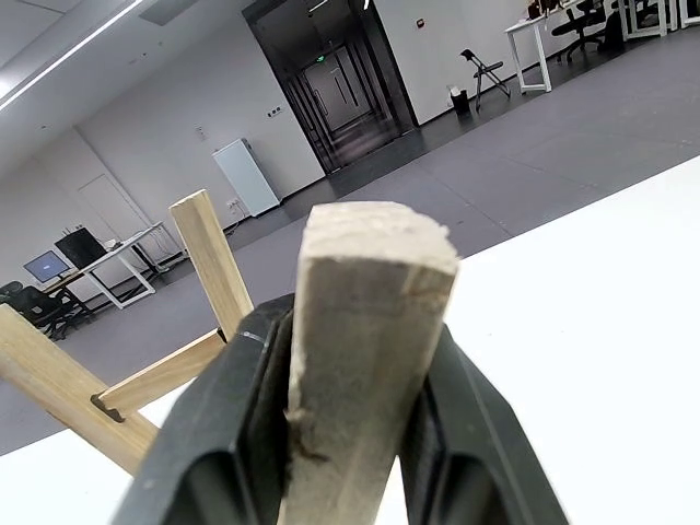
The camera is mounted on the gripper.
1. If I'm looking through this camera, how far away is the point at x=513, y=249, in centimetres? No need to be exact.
About 37 centimetres.
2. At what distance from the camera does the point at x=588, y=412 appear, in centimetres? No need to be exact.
About 21 centimetres.
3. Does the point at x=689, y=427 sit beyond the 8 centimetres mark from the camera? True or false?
True.
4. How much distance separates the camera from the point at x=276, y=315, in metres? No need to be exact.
About 0.07 metres.
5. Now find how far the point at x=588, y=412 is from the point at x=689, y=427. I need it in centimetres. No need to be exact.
About 5 centimetres.
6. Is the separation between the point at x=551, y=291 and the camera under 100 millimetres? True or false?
False.
